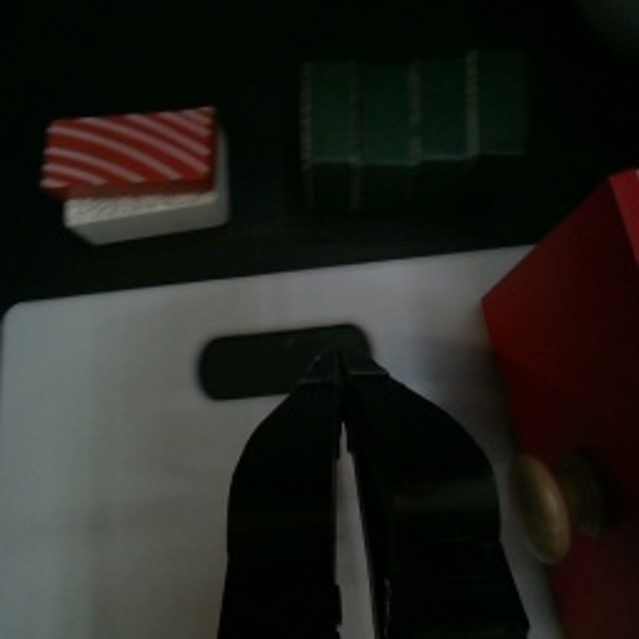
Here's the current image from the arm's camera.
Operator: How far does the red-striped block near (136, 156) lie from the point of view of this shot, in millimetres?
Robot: 174 millimetres
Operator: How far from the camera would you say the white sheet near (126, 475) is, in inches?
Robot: 7.0 inches
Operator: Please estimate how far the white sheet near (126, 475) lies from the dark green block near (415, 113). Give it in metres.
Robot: 0.175 metres
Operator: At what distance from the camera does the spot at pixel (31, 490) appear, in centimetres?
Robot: 17.9 centimetres
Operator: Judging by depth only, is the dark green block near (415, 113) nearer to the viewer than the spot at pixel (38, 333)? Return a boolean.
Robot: True
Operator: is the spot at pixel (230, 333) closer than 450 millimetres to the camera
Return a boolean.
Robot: True
